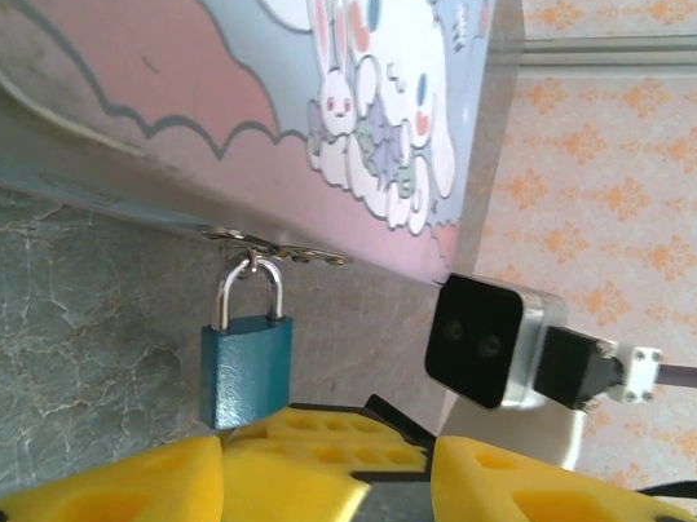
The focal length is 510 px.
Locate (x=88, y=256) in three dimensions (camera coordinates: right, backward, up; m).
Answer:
(-0.073, -0.139, 0.001)

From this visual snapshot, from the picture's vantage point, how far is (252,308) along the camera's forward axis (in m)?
0.219

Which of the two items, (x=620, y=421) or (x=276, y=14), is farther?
(x=620, y=421)

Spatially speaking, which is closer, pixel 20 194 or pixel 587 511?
pixel 587 511

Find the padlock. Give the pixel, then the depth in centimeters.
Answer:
(246, 370), 12.6 centimeters

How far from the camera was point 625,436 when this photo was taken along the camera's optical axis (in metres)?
0.626

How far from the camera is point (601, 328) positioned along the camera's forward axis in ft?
2.174

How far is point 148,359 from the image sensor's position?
16.7 centimetres

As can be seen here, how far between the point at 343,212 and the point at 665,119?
737 mm

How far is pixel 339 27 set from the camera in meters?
0.093

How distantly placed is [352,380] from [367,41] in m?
0.266

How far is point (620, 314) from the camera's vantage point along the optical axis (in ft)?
2.158

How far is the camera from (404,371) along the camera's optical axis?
45.0 cm

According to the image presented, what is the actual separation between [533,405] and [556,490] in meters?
0.106

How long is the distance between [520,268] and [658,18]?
13.85 inches

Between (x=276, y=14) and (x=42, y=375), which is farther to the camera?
(x=42, y=375)

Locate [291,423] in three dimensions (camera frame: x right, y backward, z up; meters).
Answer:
(-0.018, -0.155, -0.050)

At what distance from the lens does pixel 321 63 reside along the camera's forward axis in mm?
90
